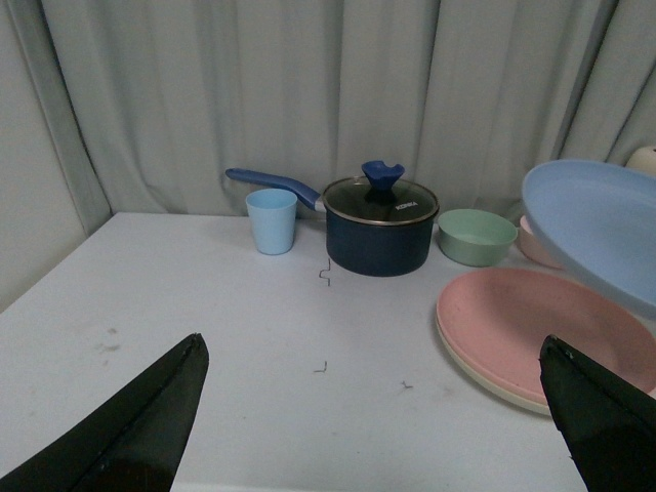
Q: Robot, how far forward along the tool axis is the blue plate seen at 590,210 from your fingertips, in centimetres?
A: Roughly 30.9 cm ahead of the tips.
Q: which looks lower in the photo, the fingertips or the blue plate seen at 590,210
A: The fingertips are lower in the photo.
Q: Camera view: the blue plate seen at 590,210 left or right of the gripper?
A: Should be right.
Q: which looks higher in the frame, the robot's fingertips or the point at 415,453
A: In the frame, the robot's fingertips appear higher than the point at 415,453.
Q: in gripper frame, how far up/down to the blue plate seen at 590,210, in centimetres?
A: The gripper should go 10.4 cm down.
